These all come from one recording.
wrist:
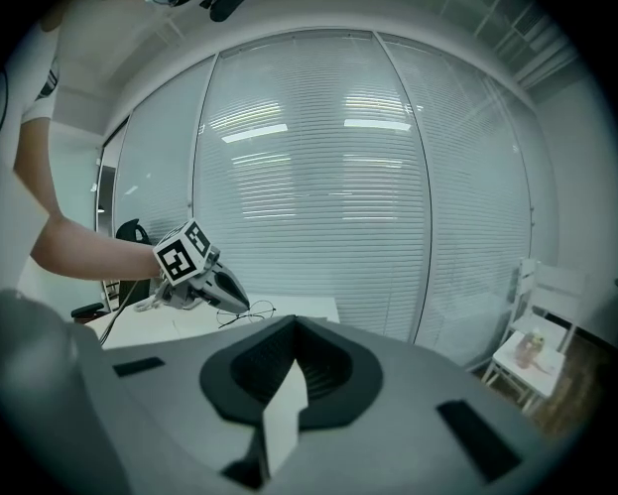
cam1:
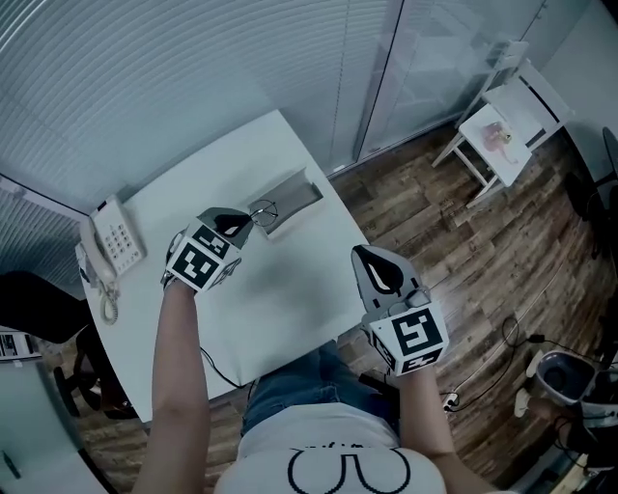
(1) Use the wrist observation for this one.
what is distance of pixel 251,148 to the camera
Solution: about 57.4 cm
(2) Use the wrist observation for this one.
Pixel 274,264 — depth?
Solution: about 62.5 cm
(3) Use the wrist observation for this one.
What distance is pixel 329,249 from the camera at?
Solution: about 59.6 cm
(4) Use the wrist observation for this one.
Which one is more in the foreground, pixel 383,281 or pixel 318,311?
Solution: pixel 318,311
